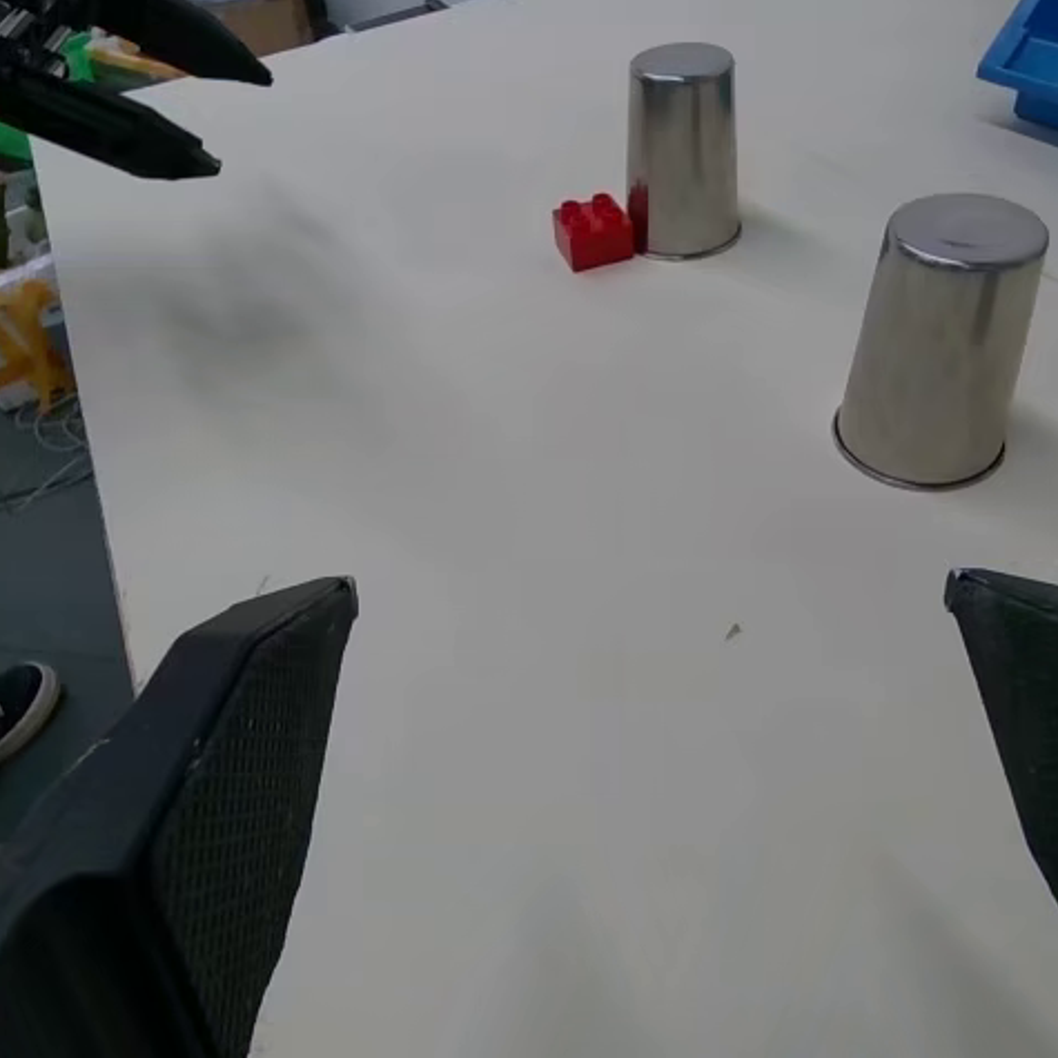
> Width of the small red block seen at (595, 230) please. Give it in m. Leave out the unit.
0.035
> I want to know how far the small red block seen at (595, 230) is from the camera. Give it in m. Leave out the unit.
0.419
